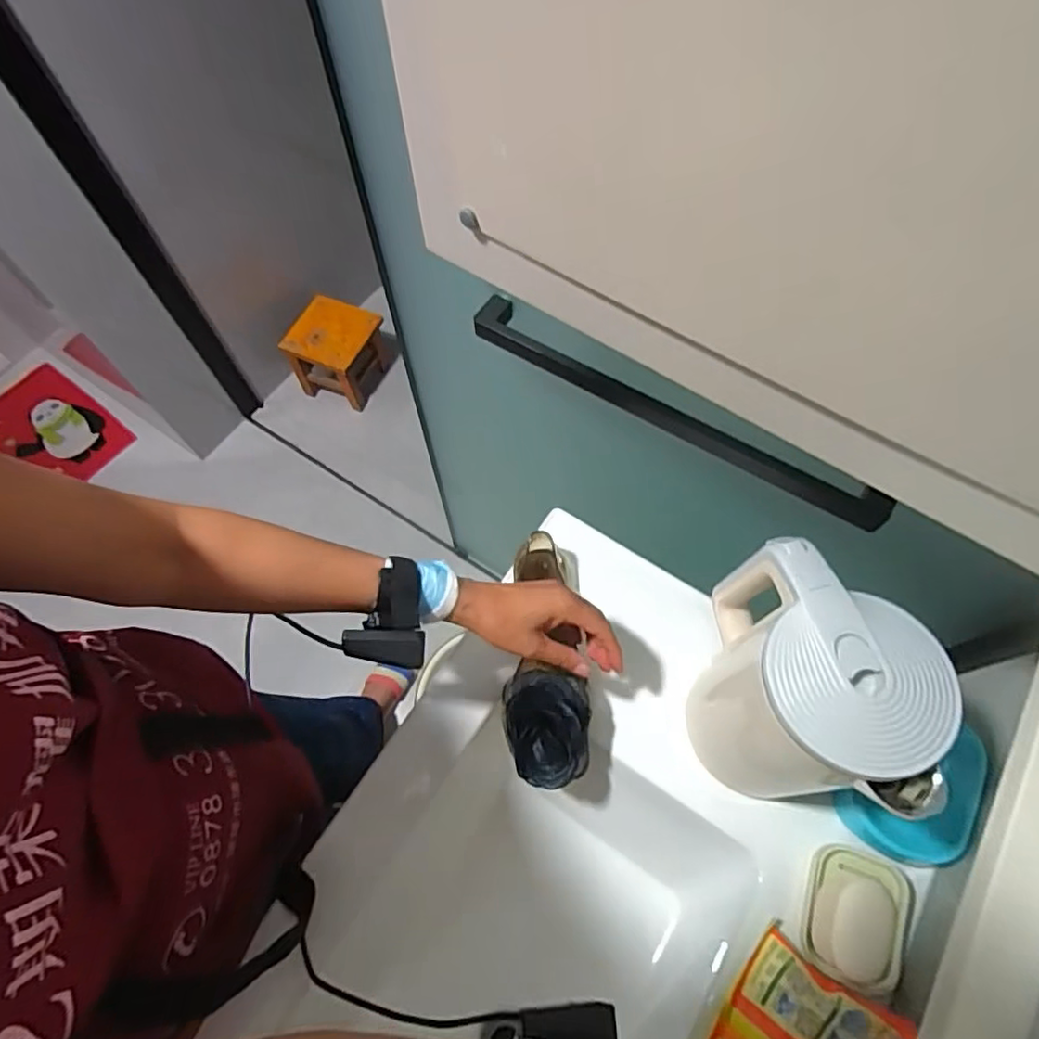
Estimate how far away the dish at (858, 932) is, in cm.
53.5
